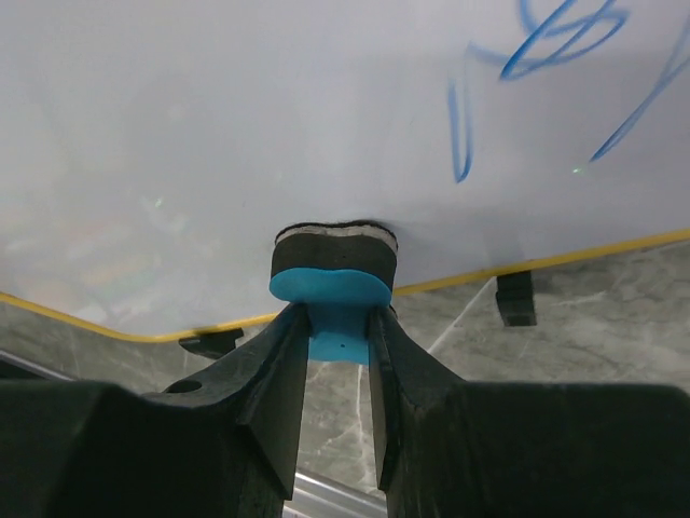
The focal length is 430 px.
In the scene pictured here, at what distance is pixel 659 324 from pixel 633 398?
7.05 inches

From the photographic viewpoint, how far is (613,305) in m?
0.179

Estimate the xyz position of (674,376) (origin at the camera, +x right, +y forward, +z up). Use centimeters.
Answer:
(14.1, 18.4, -5.2)

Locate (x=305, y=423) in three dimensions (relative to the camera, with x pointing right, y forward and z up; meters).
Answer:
(-0.031, 0.275, -0.109)

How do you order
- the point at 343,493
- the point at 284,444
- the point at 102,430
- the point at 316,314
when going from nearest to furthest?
the point at 102,430 → the point at 284,444 → the point at 316,314 → the point at 343,493

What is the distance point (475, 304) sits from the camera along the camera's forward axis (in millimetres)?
199

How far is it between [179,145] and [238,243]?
0.141ft

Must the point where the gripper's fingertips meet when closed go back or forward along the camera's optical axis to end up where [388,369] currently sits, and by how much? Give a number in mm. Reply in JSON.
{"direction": "back", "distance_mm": 63}

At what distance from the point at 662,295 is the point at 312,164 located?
154 mm

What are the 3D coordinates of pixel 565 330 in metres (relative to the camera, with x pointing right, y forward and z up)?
(0.096, 0.191, -0.033)

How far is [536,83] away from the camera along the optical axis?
0.093 meters

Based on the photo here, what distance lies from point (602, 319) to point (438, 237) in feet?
0.326

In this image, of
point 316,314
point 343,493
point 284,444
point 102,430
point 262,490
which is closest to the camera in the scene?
point 102,430

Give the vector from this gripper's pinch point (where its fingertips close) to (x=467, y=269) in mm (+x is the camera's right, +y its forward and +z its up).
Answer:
(46, 3, 14)

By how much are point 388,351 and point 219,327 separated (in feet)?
0.418

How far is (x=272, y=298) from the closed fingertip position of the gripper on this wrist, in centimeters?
3.3

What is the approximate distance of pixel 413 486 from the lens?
0.061 meters

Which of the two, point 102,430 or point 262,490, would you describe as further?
point 262,490

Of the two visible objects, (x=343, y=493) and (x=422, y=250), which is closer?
(x=422, y=250)

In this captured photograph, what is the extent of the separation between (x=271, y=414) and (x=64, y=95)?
95 millimetres

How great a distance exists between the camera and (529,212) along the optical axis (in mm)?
126

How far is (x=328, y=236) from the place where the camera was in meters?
0.123

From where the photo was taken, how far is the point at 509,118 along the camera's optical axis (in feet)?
0.328

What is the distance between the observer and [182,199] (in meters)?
0.127

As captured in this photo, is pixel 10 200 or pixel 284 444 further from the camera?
pixel 10 200

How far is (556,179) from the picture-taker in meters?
0.115

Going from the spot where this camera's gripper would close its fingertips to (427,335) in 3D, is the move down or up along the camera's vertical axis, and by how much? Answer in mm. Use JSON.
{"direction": "down", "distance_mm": 21}
